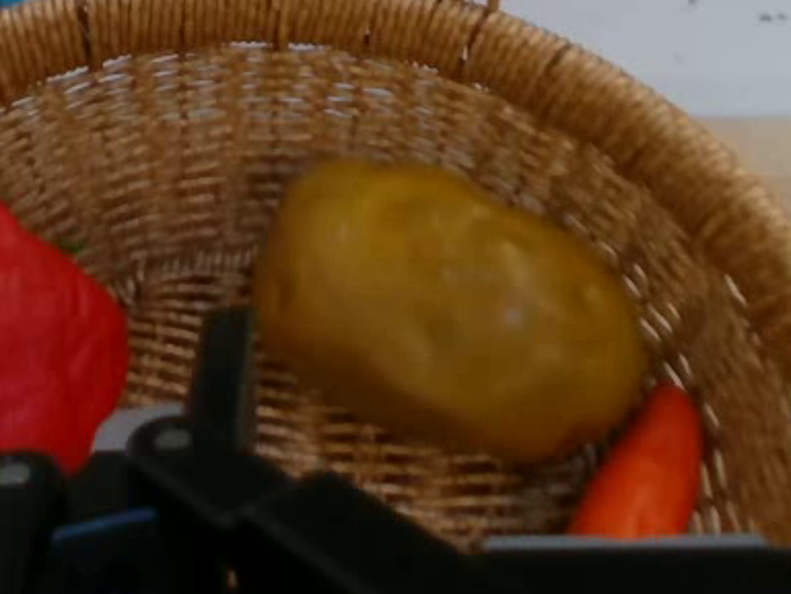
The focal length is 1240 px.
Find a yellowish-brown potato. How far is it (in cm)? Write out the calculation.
Location: (450, 304)
Endpoints: (273, 228), (630, 407)
Span in the image = √((630 − 273)² + (407 − 228)²) = 399 px
True span ≈ 8.9 cm
Depth = focal length × true span ÷ span in the image = 1240 × 8.9 ÷ 399 = 27.7 cm
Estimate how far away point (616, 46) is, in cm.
40.8
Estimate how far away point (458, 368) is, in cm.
27.0
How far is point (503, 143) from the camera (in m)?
0.316
